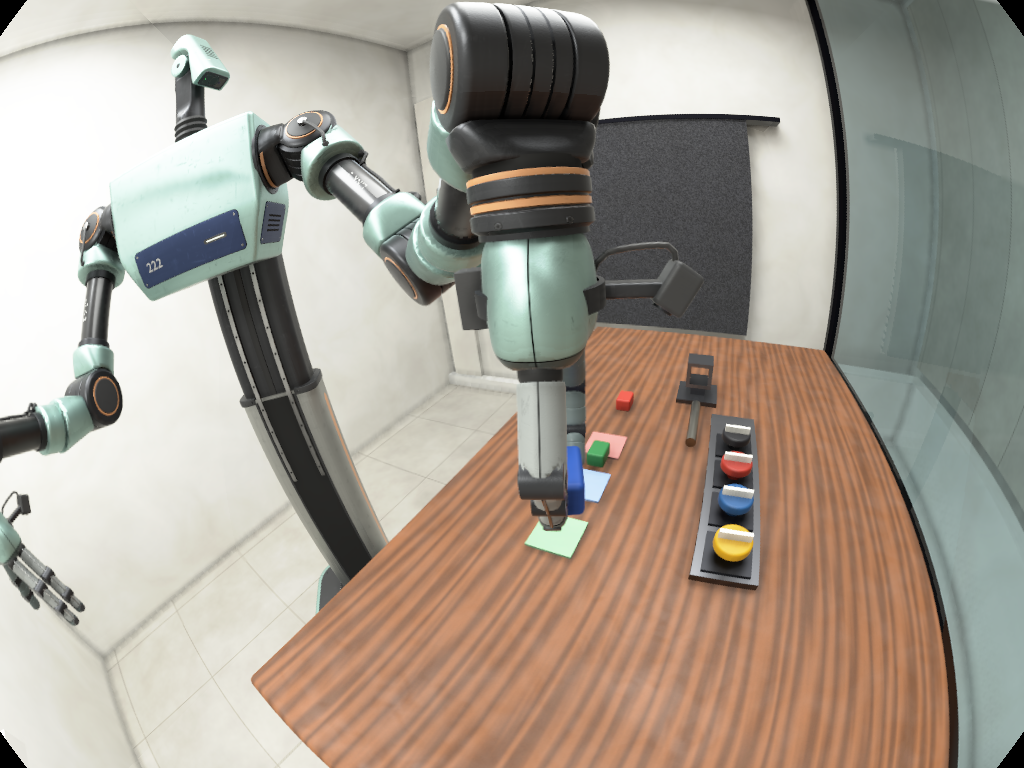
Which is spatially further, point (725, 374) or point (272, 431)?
point (725, 374)

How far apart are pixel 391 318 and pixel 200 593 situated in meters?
2.02

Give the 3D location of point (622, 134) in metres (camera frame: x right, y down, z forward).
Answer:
(0.573, -1.293, 1.575)

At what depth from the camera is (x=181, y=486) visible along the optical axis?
121.4 cm

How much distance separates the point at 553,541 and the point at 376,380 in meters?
2.09

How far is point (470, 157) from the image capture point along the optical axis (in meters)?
0.14

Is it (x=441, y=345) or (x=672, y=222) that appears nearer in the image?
(x=672, y=222)

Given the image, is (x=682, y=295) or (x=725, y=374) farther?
(x=725, y=374)

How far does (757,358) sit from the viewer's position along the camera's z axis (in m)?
0.89

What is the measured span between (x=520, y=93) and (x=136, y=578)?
2.20 m

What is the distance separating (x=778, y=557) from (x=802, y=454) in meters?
0.26

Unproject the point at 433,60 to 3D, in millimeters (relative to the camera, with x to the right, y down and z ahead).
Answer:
(-36, -147, 122)

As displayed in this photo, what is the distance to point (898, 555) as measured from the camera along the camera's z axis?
27.8cm

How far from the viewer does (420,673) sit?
307mm

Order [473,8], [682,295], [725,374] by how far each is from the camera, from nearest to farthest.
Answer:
[473,8]
[682,295]
[725,374]

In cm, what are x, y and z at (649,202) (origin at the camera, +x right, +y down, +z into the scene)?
(71.2, -94.0, 168.6)

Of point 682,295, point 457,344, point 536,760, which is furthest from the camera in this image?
point 457,344

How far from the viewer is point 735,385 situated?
0.78 meters

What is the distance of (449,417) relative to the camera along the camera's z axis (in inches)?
98.72

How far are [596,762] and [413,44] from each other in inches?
129.23

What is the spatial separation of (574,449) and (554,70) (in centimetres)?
21.4

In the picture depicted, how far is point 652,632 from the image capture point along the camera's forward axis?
32.3 centimetres

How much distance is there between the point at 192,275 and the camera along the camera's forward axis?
43.9 centimetres
